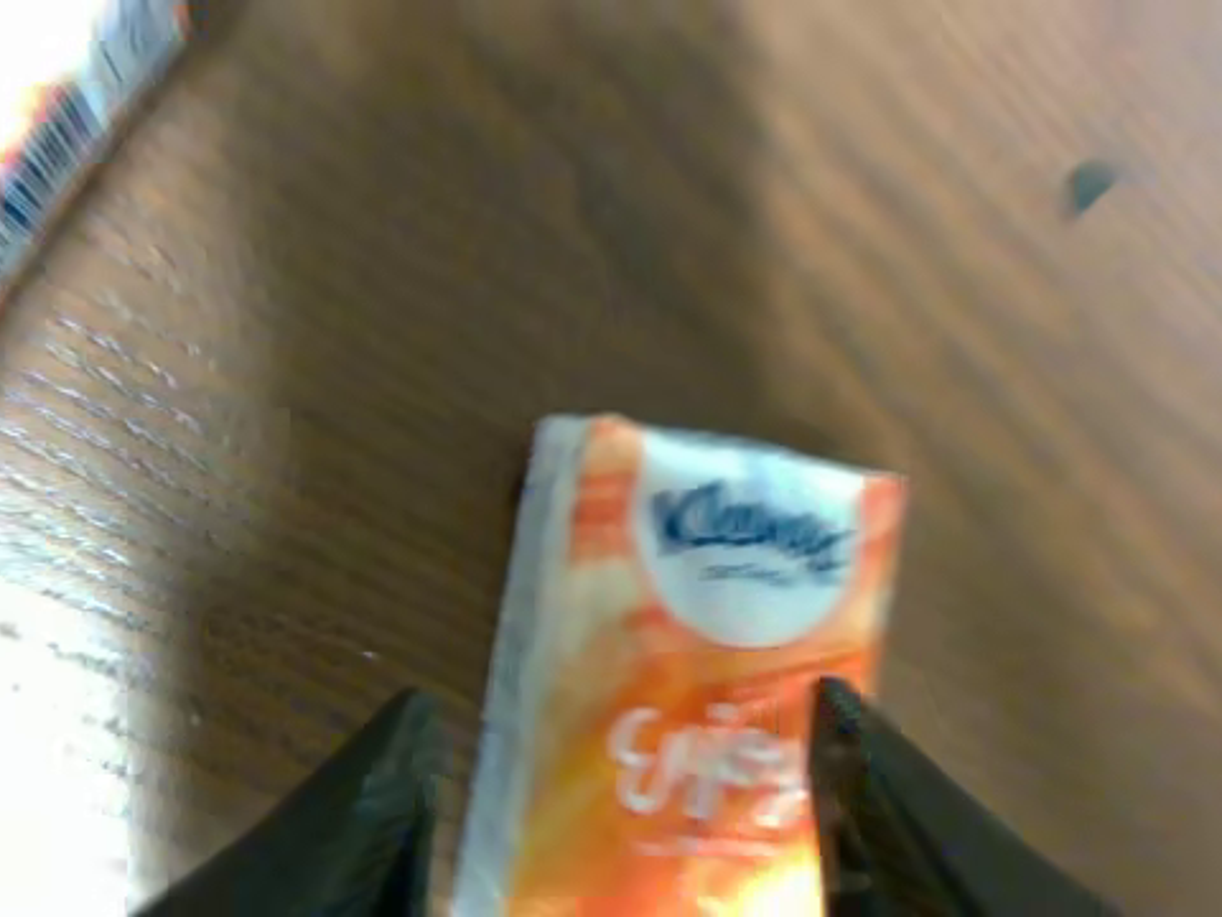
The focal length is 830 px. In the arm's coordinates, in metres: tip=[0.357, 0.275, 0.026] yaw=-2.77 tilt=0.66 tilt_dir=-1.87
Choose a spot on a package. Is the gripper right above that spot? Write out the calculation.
Package: pixel (703, 543)
Spot straight below the gripper: (597, 752)
Gap right in the picture ~ 0.013 m
Gap up in the picture ~ 0.024 m
Picture right, in the arm's axes = (cos(yaw), sin(yaw)) = (cos(-2.77), sin(-2.77)) = (-0.932, -0.363)
Picture up, in the arm's axes = (-sin(yaw), cos(yaw)) = (0.363, -0.932)
Move = gap right * picture right + gap up * picture up = 0.013 * (-0.932, -0.363) + 0.024 * (0.363, -0.932) = (-0.003, -0.027) m
Target = tip + move = (0.357, 0.275) + (-0.003, -0.027) = (0.354, 0.248) m
Distance to move = sqrt((-0.003)**2 + (-0.027)**2) = 0.027 m
Lined up (within 0.02 m)? 0.027 >= 0.02, so no
